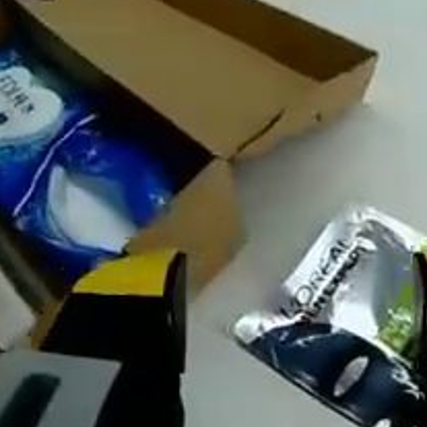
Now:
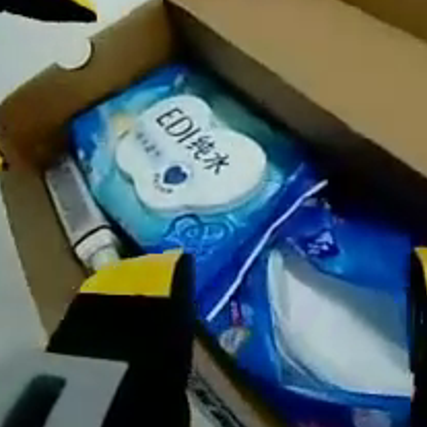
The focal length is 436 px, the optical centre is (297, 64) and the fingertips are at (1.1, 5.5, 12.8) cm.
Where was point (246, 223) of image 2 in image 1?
[44, 148]
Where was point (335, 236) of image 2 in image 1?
[98, 150]
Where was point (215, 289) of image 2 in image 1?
[18, 192]
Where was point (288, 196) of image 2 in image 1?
[68, 126]
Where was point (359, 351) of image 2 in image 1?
[100, 222]
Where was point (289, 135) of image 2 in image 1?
[80, 88]
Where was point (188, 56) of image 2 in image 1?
[22, 37]
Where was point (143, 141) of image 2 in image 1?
out of view
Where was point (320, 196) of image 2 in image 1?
[93, 127]
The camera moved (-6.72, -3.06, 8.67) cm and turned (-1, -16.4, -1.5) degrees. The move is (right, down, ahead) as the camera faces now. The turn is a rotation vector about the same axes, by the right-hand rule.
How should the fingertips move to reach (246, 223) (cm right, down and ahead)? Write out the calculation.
Match in image 1: (44, 148)
Lens distortion: significant, but it mostly cancels in the depth
Corrected for the turn = (44, 148) rotated by (1, 16.4, 1.5) degrees = (189, 127)
Parallax in y = 127 − 223 = -96 px
Pixels from centre = 127 − 64 = 63 px
Depth = (focal length × move down − pixels from centre × move ahead) ÷ parallax = (436 × (-3.06) − 63 × 8.67) ÷ (-96) = (-1334.16 − 546.21) ÷ (-96) = -1880.37 ÷ (-96) = 19.6 cm
Right of the camera ≈ -2.4 cm
Down from the camera ≈ 7.5 cm
From the fingertips = (right, down, depth) − fingertips = (-2.4, 7.5, 19.6) − (1.1, 5.5, 12.8) = (-3.5, 2.0, 6.8) cm
Would closing now pinch that exact spot? no
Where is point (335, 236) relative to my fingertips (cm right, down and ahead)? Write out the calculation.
Match in image 1: (98, 150)
Lens distortion: significant, but it mostly cancels in the depth
Corrected for the turn = (98, 150) rotated by (1, 16.4, 1.5) degrees = (233, 132)
Parallax in y = 132 − 236 = -104 px
Pixels from centre = 132 − 64 = 68 px
Depth = (focal length × move down − pixels from centre × move ahead) ÷ parallax = (436 × (-3.06) − 68 × 8.67) ÷ (-104) = (-1334.16 − 589.56) ÷ (-104) = -1923.72 ÷ (-104) = 18.5 cm
Right of the camera ≈ 1.7 cm
Down from the camera ≈ 7.7 cm
From the fingertips = (right, down, depth) − fingertips = (1.7, 7.7, 18.5) − (1.1, 5.5, 12.8) = (0.6, 2.2, 5.7) cm
Would closing now pinch that exact spot? no
